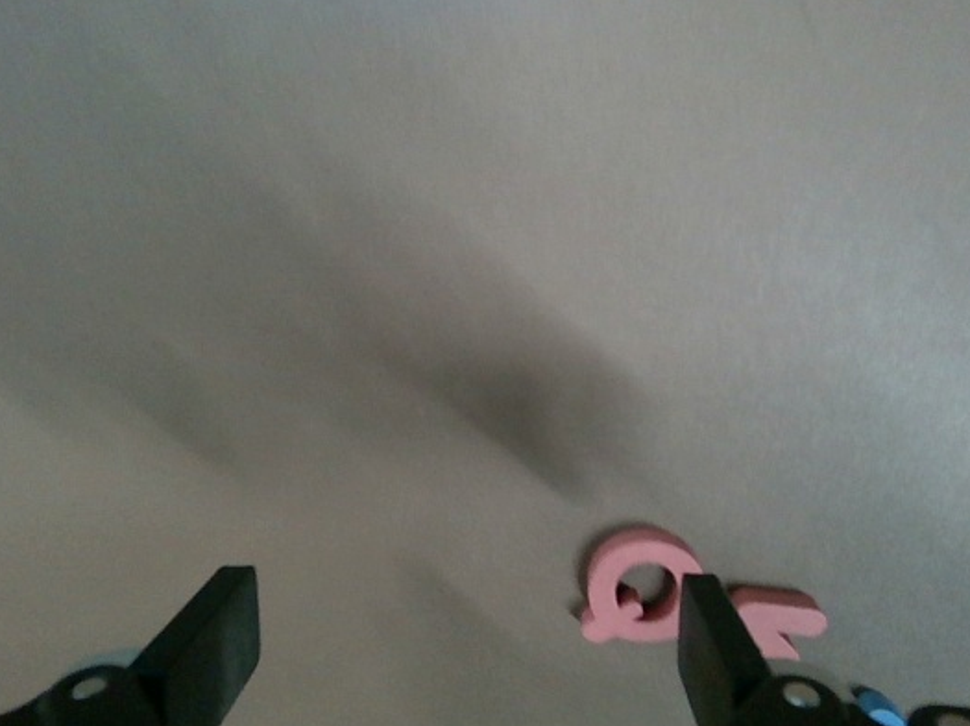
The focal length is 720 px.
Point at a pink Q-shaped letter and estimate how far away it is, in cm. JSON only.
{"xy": [614, 616], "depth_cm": 20.2}
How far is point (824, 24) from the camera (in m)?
0.168
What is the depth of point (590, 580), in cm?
20.1
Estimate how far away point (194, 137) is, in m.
0.183
